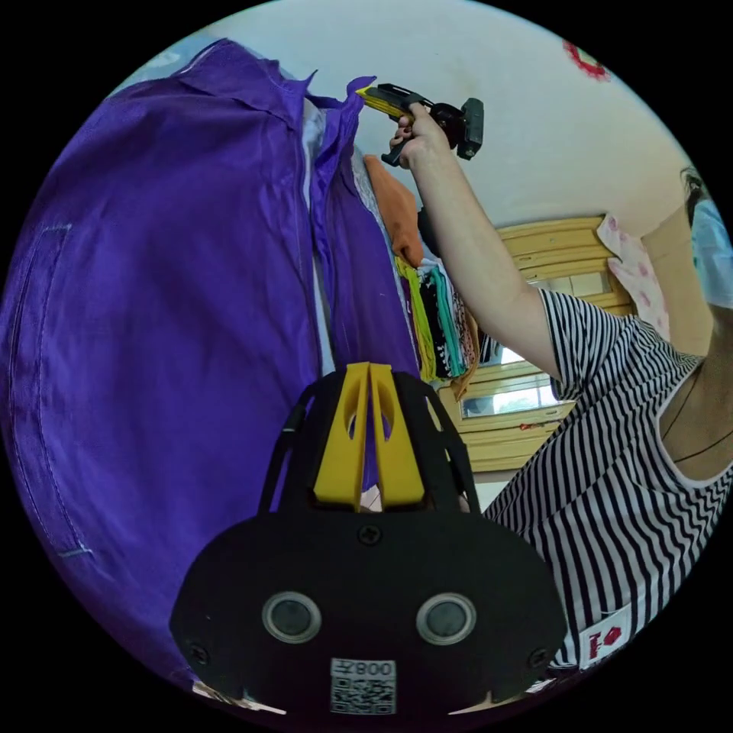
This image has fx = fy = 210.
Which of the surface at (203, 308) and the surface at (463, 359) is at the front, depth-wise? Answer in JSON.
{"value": "surface at (203, 308)"}
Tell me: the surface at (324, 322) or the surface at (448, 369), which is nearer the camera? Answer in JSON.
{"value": "surface at (324, 322)"}
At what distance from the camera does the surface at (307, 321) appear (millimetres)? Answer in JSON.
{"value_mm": 199}
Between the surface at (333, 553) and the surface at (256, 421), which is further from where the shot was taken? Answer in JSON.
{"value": "surface at (256, 421)"}
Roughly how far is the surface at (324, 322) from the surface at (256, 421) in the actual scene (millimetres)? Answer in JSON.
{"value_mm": 128}
